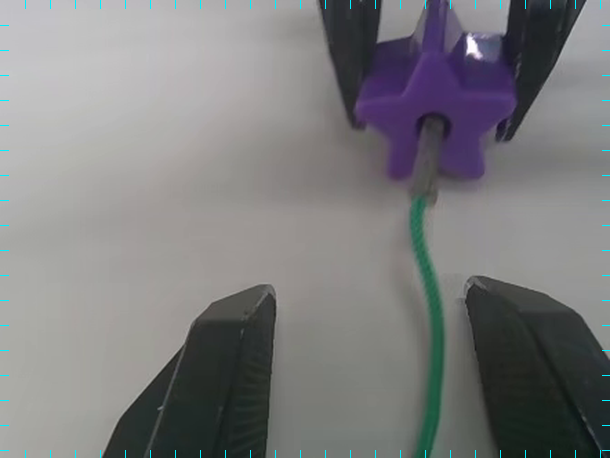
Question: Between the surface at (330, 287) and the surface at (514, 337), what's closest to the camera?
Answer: The surface at (514, 337), it seems.

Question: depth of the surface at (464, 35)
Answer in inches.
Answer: The depth is 4.4 in.

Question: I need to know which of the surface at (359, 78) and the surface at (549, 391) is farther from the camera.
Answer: It would be the surface at (359, 78).

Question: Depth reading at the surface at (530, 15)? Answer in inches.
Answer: About 4.3 in.

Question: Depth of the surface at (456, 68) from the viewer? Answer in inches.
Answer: Maybe 4.1 in.

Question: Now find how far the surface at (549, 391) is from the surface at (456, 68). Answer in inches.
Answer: About 2.5 in apart.

